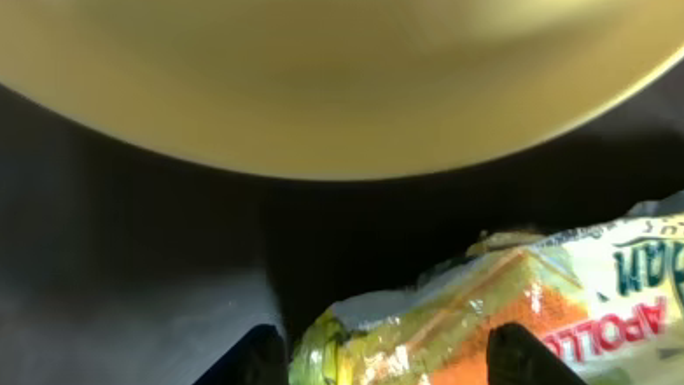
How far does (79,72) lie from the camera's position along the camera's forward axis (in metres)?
0.092

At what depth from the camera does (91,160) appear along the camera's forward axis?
10.9cm

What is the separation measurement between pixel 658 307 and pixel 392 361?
5.8cm

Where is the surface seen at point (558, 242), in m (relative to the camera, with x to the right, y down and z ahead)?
(0.043, 0.010, 0.110)

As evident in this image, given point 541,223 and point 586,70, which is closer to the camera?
point 586,70

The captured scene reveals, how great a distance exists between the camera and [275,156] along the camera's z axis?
0.095 meters

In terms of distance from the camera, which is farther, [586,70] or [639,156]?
[639,156]

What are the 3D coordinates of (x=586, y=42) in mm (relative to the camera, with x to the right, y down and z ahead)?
(45, -27, 99)

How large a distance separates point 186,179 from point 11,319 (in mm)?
42

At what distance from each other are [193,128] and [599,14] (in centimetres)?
7.6

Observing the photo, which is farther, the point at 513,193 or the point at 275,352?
the point at 513,193

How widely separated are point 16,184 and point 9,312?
0.081 feet

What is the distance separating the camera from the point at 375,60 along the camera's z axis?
4.16 inches

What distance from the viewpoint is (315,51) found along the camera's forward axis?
0.105 meters

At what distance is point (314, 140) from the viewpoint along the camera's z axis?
3.84 inches

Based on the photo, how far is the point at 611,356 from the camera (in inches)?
4.46

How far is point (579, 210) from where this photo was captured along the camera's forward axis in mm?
123

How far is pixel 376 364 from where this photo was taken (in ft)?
0.336

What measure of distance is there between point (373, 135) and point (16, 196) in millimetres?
67

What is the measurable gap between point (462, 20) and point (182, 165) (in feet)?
0.198

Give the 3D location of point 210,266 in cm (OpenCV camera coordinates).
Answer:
(-2.6, 1.4, 11.6)
